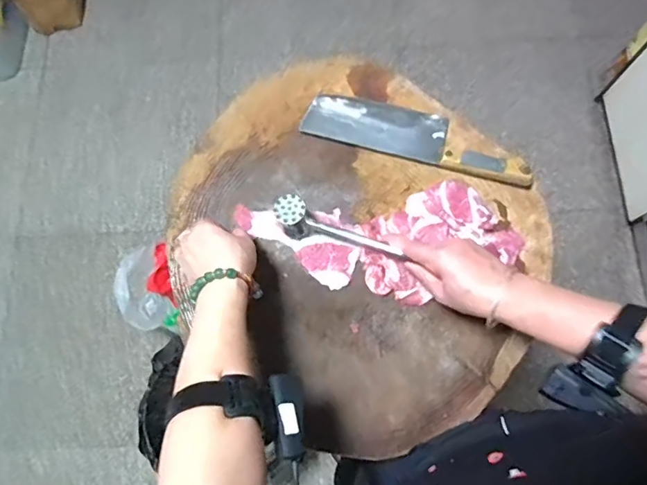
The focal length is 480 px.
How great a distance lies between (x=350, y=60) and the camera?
2.188ft

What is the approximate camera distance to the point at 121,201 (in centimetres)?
144.2

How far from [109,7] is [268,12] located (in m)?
0.536

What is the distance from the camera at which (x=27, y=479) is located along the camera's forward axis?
123.2 centimetres

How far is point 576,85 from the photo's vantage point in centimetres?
152.6

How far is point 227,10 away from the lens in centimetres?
167.9

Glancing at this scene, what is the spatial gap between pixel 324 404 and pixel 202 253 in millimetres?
225

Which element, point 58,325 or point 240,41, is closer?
point 58,325

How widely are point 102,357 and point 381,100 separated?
1.091m

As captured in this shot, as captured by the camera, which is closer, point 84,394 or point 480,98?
point 84,394

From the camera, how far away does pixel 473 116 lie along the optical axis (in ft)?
5.603

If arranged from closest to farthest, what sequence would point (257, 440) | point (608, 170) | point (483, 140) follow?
point (257, 440), point (483, 140), point (608, 170)

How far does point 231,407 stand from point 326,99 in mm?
433

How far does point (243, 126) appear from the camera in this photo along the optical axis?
25.19 inches

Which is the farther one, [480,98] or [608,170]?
[480,98]

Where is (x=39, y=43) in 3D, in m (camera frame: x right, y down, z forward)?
(-0.947, -0.666, 1.609)

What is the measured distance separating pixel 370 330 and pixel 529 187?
0.870 ft

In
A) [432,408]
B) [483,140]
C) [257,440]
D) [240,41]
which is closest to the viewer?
[257,440]

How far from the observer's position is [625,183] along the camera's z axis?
1406 mm

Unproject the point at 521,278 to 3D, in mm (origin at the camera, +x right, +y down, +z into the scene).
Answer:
(195, 36, 473)

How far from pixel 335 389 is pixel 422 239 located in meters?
0.201

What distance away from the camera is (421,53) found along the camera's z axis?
1.673 meters

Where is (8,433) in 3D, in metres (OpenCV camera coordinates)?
(-0.828, 0.503, 1.268)
